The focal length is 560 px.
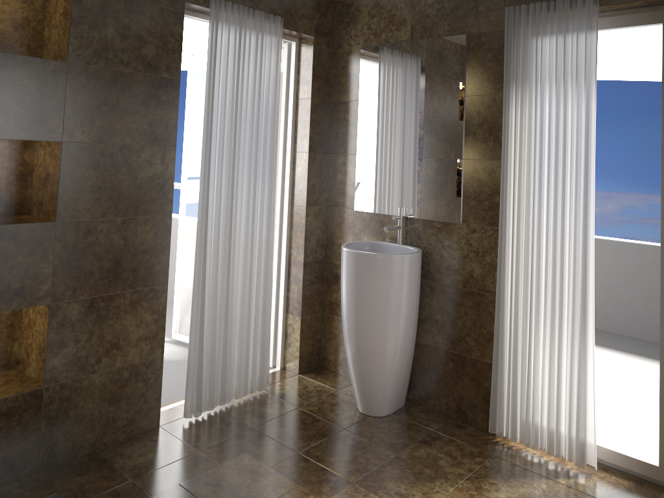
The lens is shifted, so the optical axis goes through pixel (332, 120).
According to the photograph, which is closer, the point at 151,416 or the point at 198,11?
the point at 151,416

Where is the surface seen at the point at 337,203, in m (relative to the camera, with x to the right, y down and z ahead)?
(0.04, 0.56, 3.76)

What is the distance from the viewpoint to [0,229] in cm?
232

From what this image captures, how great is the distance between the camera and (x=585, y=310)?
263cm

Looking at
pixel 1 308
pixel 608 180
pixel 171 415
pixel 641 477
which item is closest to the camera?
pixel 1 308

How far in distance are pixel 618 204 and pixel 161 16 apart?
53.9ft

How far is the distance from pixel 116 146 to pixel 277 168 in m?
1.32

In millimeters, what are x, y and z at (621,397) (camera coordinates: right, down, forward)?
(1827, 1749, 3537)

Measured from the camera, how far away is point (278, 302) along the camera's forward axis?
3.74 m

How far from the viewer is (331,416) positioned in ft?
9.99

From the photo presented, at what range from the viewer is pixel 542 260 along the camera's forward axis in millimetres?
2822

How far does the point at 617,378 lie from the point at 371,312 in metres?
2.09

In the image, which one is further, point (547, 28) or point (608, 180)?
point (608, 180)

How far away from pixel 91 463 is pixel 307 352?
1485mm

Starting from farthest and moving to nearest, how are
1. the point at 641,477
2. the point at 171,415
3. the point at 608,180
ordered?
the point at 608,180 → the point at 171,415 → the point at 641,477

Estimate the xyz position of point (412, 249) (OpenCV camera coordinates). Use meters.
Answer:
(0.47, 0.75, 3.25)

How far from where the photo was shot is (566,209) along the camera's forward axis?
276 cm

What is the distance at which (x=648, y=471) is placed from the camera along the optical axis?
255cm

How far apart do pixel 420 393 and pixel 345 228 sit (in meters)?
1.06

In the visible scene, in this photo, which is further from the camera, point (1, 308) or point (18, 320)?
point (18, 320)

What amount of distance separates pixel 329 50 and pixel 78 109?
5.81 feet

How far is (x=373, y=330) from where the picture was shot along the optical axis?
9.82ft

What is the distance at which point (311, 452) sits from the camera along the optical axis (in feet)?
8.77
